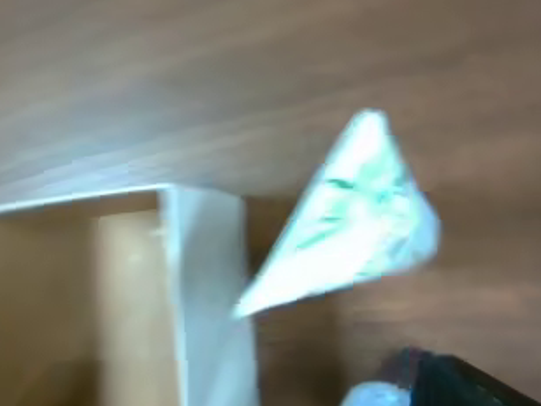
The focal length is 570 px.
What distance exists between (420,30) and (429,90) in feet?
0.132

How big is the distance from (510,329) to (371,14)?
21.4 centimetres

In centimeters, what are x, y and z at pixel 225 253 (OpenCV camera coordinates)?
(-3.0, 3.3, 37.5)

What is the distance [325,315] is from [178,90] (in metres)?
0.201

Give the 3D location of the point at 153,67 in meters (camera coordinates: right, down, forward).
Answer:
(-0.095, -0.110, 0.450)

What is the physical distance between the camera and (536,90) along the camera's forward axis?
35.8 cm

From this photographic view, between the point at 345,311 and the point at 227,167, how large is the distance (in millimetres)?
130

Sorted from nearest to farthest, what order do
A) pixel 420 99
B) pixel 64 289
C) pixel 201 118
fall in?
pixel 420 99, pixel 201 118, pixel 64 289

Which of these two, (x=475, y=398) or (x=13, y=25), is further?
(x=13, y=25)

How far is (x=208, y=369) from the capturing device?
1.100ft

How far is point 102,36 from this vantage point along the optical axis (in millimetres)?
470

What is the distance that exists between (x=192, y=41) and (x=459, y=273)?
0.252 meters

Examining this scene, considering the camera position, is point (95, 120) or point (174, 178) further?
point (95, 120)

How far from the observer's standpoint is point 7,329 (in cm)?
40.9

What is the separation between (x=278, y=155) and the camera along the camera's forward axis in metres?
0.410

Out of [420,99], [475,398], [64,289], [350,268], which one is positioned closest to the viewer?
[475,398]

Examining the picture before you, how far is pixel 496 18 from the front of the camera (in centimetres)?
36.7

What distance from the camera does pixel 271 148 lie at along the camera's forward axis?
16.22 inches

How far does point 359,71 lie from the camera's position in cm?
39.4

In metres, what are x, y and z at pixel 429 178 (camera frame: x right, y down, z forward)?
(0.097, -0.016, 0.376)

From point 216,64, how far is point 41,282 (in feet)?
0.735

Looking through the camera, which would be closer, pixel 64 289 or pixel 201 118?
pixel 201 118

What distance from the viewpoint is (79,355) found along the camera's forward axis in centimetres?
45.8
